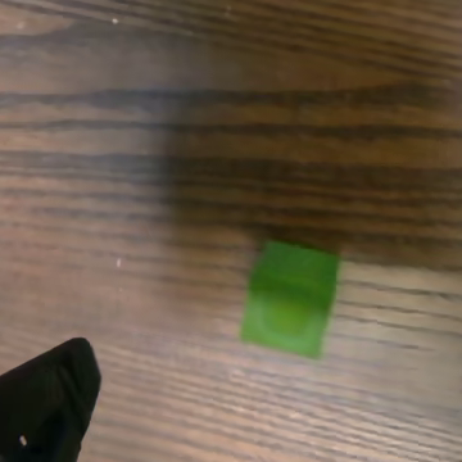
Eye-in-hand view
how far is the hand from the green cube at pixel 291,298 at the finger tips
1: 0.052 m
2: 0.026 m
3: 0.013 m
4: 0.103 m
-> 2
